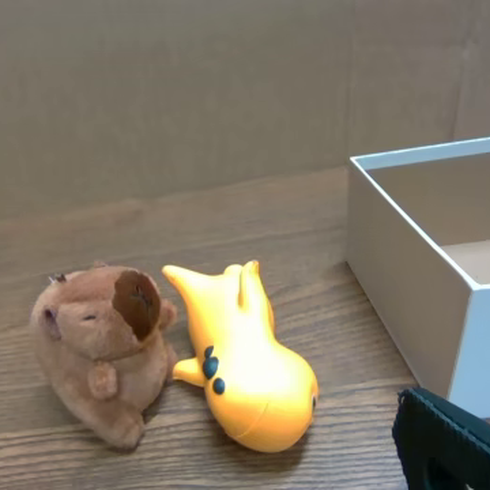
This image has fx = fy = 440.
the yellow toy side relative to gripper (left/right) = right
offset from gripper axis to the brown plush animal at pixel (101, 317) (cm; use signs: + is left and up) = 4.5, -7.2
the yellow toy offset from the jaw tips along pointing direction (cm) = 11.3
